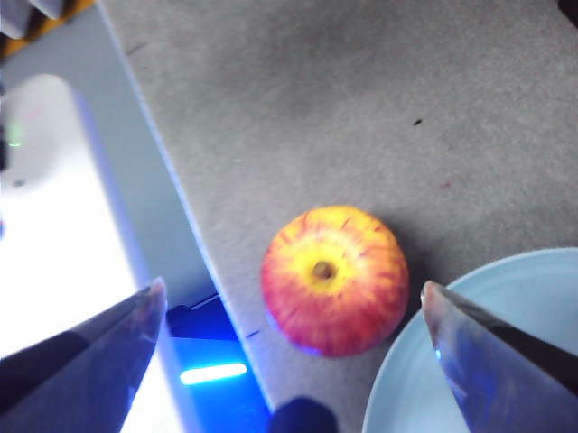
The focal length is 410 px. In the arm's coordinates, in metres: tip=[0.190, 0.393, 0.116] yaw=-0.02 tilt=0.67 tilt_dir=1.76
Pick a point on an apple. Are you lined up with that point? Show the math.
Apple: pixel (334, 279)
Going straight down, the gripper lands at: (311, 303)
Gap right in the picture ≈ 0.010 m
Gap up in the picture ≈ 0.010 m
Picture right, in the arm's axes = (cos(yaw), sin(yaw)) = (cos(-0.02), sin(-0.02)) = (1.000, -0.020)
Picture up, in the arm's axes = (-sin(yaw), cos(yaw)) = (0.020, 1.000)
Move = gap right × picture right + gap up × picture up = 0.010 × (1.000, -0.020) + 0.010 × (0.020, 1.000) = (0.010, 0.010) m
Goal = tip + move = (0.190, 0.393) + (0.010, 0.010) = (0.200, 0.403) m
Distance to move = √(0.010² + 0.010²) = 0.014 m
Lined up (within 0.02 m)? 0.014 < 0.02, so yes
